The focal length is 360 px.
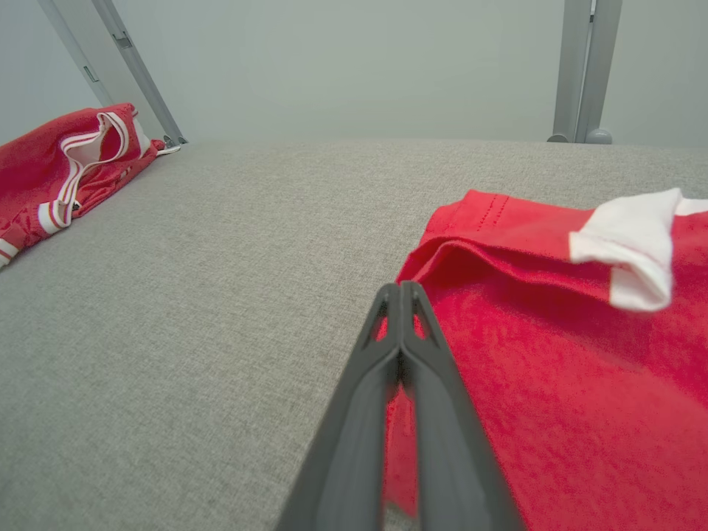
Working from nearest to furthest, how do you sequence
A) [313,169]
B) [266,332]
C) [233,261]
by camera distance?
[266,332]
[233,261]
[313,169]

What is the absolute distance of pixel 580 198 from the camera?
0.22 meters

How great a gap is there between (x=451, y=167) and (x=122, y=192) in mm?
365

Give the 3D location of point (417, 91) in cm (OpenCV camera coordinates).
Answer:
(10.5, -29.3, 59.7)

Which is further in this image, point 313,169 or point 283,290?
point 313,169

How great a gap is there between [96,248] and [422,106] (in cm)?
51.3

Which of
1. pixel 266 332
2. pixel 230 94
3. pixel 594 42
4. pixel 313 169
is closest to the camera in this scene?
pixel 266 332

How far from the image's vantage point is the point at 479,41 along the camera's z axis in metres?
0.51

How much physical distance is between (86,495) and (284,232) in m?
0.18

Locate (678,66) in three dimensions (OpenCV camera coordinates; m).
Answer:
(0.412, -0.254, 0.411)

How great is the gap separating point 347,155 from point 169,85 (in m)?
0.73

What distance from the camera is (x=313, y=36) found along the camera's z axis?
2.031 feet

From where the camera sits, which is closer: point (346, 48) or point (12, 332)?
point (12, 332)

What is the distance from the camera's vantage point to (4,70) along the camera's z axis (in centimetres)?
66.8

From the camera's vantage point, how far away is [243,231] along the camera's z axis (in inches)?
11.22

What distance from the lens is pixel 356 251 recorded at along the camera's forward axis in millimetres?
233

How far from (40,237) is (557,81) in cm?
65.9

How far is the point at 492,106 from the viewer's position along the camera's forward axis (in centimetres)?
55.7

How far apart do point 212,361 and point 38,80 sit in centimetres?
84.7

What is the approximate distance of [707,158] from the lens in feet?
0.74

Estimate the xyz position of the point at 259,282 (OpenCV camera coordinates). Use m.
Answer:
(-0.059, 0.010, 0.233)

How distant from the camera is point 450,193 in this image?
261 mm
